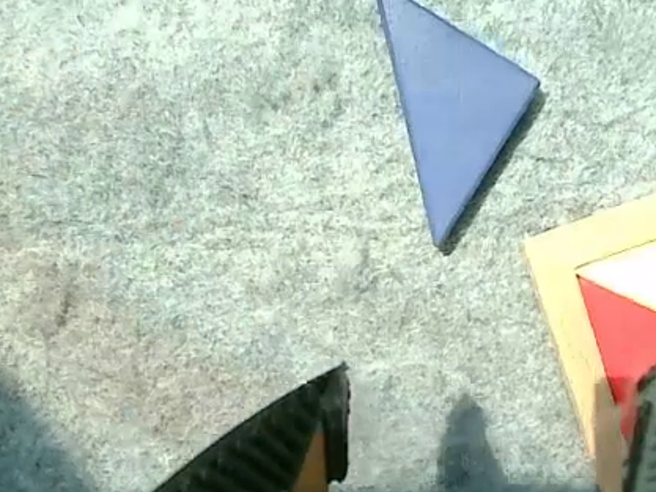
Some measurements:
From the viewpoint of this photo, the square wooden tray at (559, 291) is 182 millimeters away.
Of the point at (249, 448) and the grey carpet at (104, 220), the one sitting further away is the grey carpet at (104, 220).
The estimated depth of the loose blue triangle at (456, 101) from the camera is 178 millimeters.
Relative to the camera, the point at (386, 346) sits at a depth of 198 millimeters.
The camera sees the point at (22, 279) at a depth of 206 millimeters.
